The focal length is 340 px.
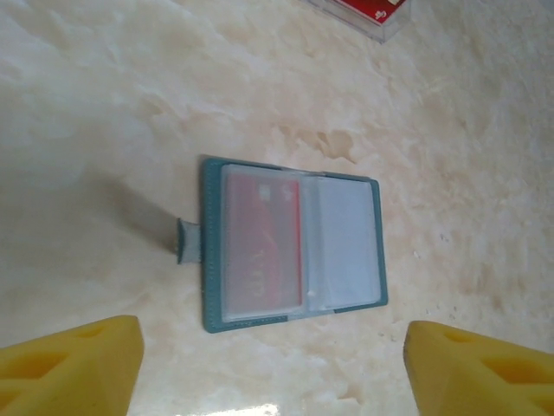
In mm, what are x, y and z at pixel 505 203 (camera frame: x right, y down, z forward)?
(301, -10, 432)

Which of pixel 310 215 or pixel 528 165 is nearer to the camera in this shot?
pixel 310 215

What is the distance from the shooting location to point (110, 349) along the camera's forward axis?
0.077m

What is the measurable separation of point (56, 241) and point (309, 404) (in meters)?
0.185

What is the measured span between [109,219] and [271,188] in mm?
99

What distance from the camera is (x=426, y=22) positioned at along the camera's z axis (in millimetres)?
388

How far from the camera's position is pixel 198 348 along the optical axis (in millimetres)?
193

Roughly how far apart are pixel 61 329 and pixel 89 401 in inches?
4.35

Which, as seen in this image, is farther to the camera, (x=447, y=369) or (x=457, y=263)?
(x=457, y=263)

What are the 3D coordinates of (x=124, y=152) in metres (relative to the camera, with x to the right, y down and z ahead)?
(-0.081, -0.032, 0.187)

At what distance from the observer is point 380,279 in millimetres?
273

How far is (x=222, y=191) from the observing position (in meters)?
0.208

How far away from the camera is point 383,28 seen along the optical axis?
0.337 metres

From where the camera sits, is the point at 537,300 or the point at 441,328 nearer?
the point at 441,328

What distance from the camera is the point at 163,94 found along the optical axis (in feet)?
0.669

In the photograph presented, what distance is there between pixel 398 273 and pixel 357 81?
0.175m

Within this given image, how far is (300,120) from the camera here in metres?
0.261
